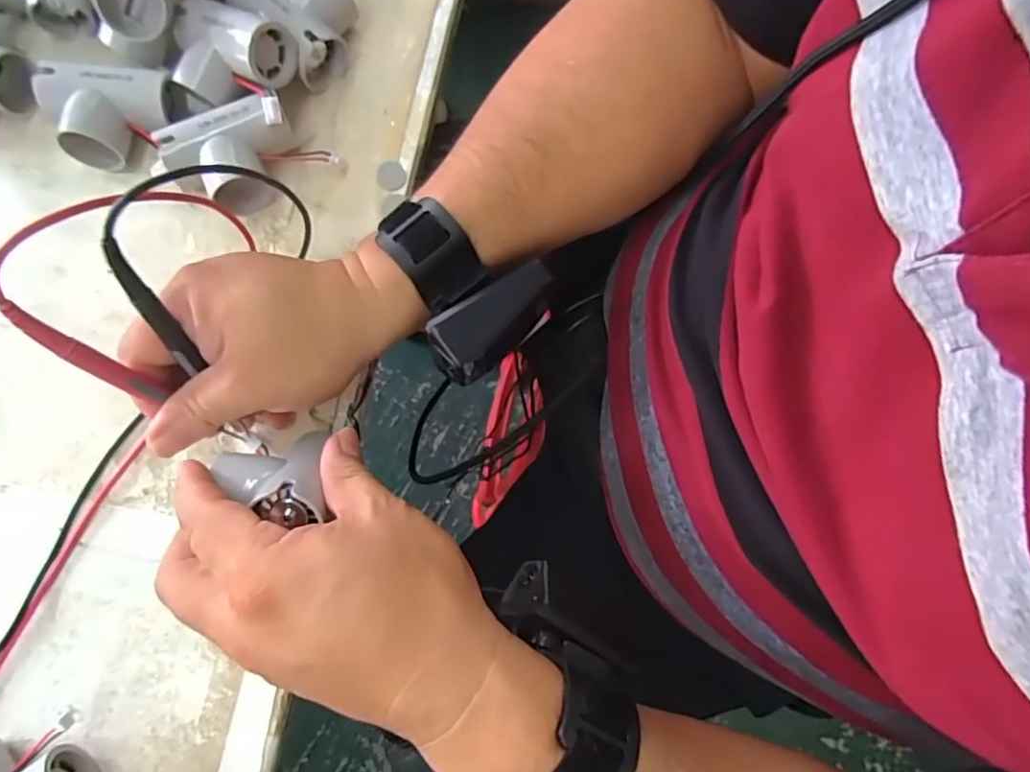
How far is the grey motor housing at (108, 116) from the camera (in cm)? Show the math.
Endpoints: (32, 90), (166, 90)
True span ~ 7.8 cm
Span in pixels = 166 - 32 = 134 px
Focal length ~ 590 px
Depth = focal length * true span / span in pixels = 590 * 7.8 / 134 = 34.3 cm
